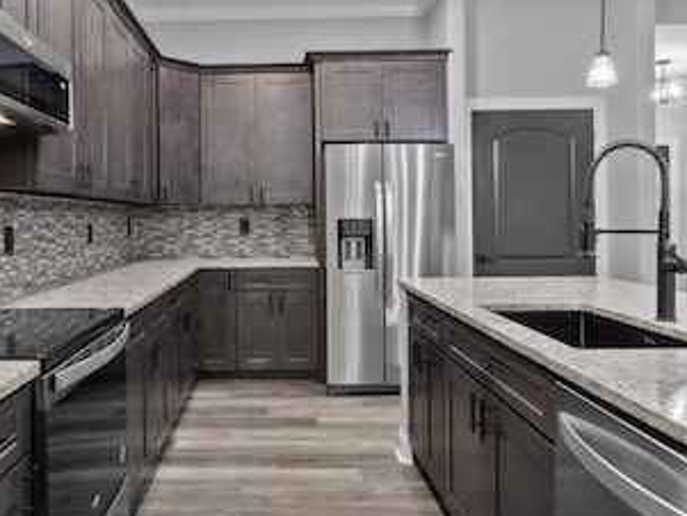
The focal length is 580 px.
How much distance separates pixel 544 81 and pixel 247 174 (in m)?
2.32

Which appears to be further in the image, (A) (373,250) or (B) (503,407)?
(A) (373,250)

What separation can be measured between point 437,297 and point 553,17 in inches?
118

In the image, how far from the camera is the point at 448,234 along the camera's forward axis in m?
4.14

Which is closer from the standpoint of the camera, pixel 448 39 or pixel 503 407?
pixel 503 407

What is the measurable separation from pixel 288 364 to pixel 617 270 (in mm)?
2495

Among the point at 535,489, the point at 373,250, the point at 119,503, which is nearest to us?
the point at 535,489

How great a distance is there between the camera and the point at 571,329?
232 cm

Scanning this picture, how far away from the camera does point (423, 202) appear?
4098 millimetres

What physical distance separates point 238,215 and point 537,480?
3585 mm

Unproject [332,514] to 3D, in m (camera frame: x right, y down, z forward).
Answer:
(-0.07, 1.04, 2.48)

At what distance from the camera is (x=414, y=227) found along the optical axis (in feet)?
13.5

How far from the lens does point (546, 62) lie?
173 inches

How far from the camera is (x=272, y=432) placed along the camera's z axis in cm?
335

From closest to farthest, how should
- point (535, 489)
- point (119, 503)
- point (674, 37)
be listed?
point (535, 489), point (119, 503), point (674, 37)

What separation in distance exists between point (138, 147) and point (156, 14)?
5.25 feet

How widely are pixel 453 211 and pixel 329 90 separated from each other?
1.27m

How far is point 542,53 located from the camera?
4.39 metres

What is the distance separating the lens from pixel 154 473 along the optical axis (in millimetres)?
2718

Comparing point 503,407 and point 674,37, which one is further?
point 674,37

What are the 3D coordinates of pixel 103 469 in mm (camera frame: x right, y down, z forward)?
(-763, 658, 1798)

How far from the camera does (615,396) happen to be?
1.16 m

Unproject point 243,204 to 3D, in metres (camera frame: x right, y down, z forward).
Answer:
(-0.82, -0.44, 4.52)
